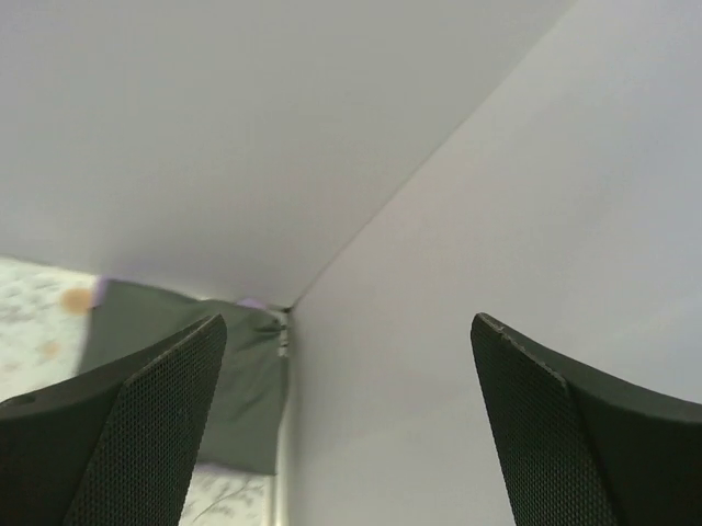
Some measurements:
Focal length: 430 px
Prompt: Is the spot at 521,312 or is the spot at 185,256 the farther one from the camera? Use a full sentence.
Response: For the spot at 521,312 versus the spot at 185,256, the deeper object is the spot at 185,256.

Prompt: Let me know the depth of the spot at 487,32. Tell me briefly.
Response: The depth of the spot at 487,32 is 13.9 inches.

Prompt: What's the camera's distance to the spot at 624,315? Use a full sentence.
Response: In camera coordinates, the spot at 624,315 has a depth of 10.0 inches.

